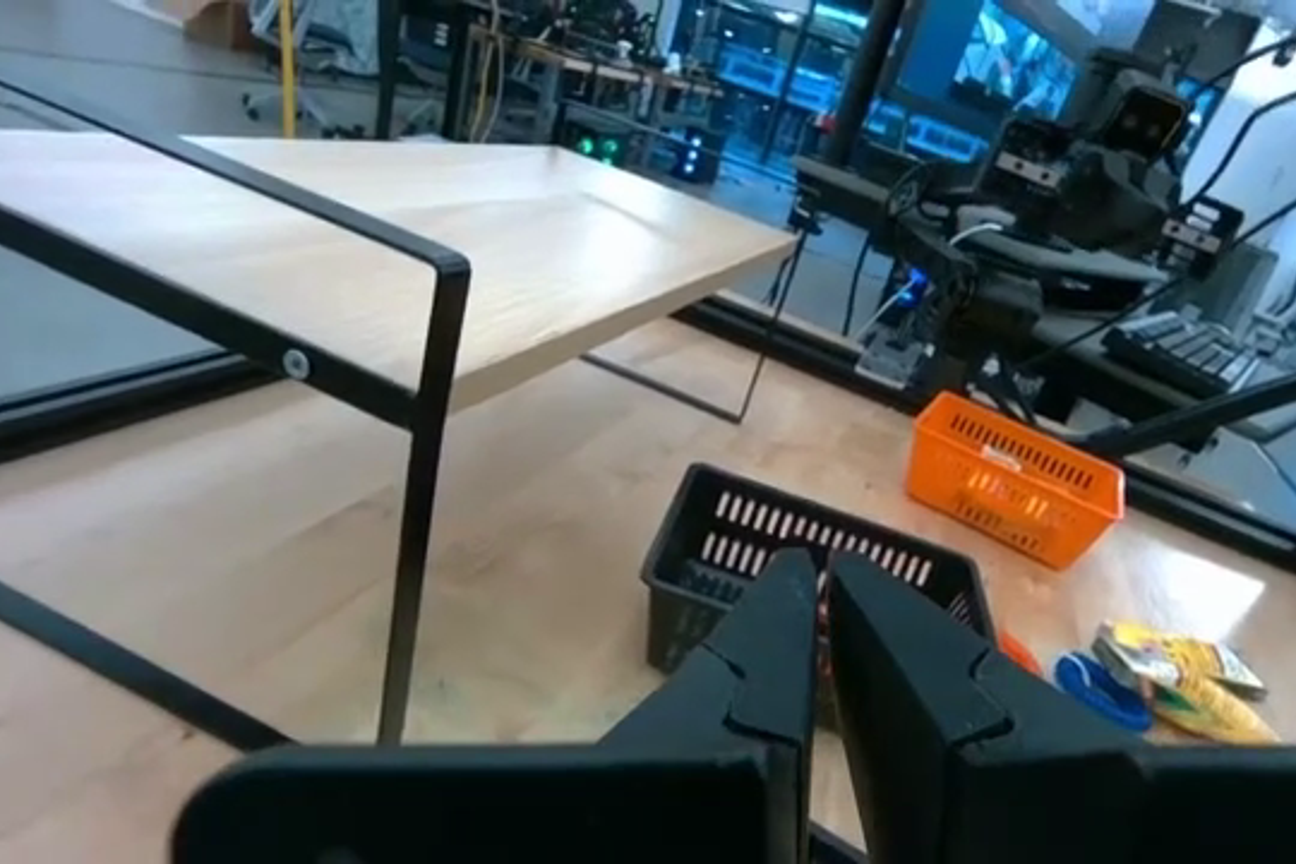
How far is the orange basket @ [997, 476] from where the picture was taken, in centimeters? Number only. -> 54.4
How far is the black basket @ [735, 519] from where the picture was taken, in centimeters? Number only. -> 40.4
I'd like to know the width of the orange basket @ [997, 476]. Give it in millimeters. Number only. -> 143
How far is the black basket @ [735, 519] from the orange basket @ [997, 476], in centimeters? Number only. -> 22.9
